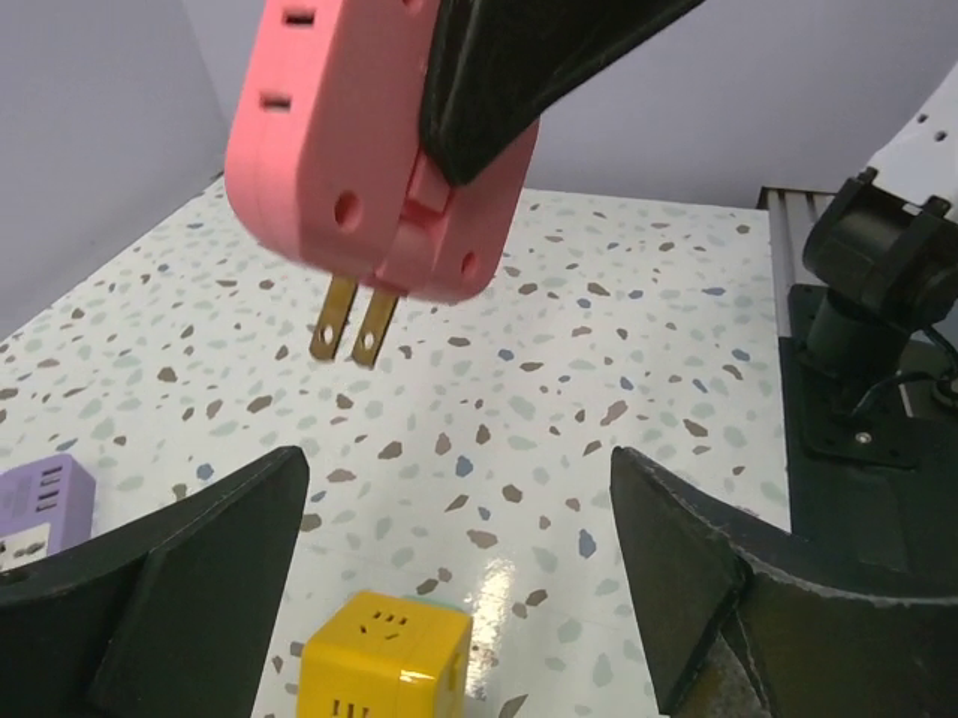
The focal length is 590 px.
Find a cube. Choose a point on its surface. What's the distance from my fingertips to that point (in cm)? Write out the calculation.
Where the fingertips would meet: at (456, 460), depth ≈ 14.8 cm
Cube: at (386, 658), depth ≈ 23.3 cm
Forward = object depth - fingertip depth = 23.3 - 14.8 = 8.5 cm
Right of the fingertips ≈ -3.3 cm
Down from the fingertips ≈ 9.4 cm
Distance = √(forward² + right² + down²) = √(8.5² + (-3.3)² + 9.4²) = 13.1 cm
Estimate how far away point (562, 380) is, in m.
0.48
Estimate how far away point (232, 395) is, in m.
0.49
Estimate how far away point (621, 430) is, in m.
0.44
